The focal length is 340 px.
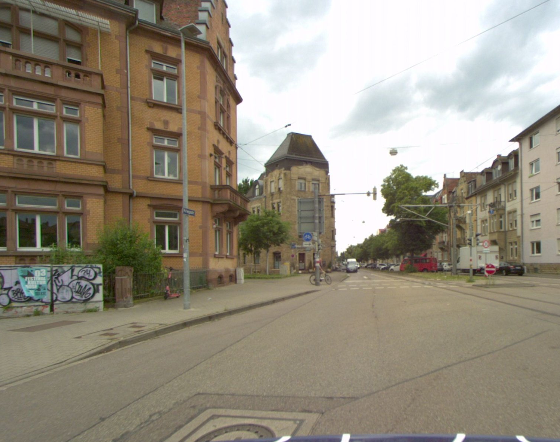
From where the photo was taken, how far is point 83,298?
431 inches

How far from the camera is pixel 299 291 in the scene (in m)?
18.4

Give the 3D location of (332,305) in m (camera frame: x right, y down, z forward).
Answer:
(2.08, 3.23, 12.59)

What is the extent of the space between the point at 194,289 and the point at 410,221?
25822 mm

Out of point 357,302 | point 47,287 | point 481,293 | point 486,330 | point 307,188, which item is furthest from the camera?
point 307,188

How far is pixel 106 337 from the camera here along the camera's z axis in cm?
815

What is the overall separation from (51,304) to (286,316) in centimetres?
646

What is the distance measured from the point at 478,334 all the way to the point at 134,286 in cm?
1114

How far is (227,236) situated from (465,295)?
1423 cm

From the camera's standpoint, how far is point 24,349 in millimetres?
7269

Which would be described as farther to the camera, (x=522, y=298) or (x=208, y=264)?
(x=208, y=264)

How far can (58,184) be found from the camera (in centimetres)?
1540

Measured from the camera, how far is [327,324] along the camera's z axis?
29.0ft

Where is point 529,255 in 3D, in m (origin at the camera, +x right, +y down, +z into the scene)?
(27.31, 3.47, 32.40)

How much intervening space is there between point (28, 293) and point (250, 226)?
25.2 metres

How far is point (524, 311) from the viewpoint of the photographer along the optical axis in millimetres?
9101

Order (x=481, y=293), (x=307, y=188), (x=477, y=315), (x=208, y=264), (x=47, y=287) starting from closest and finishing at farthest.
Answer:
(x=477, y=315), (x=47, y=287), (x=481, y=293), (x=208, y=264), (x=307, y=188)

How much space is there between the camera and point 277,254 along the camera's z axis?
52093 mm

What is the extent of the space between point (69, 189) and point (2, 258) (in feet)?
10.8

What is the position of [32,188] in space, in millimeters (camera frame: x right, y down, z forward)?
(-8943, -1059, 15109)

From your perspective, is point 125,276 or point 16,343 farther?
point 125,276

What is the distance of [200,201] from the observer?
18.8 metres

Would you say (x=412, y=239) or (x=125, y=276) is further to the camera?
(x=412, y=239)
